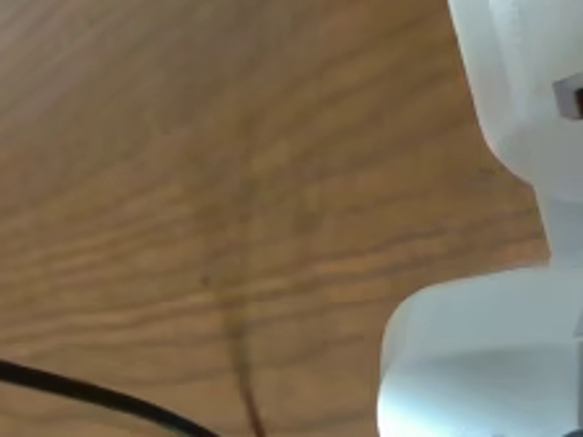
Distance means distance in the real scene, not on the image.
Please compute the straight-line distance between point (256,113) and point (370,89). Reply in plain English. Around 4.0 centimeters.
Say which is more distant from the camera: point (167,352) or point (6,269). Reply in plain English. The farther one is point (6,269).
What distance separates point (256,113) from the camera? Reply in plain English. Somewhere near 21.2 centimeters.
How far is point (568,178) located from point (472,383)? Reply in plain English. 3.7 centimeters or so.
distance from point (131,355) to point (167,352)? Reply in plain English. 2.3 centimeters or so.
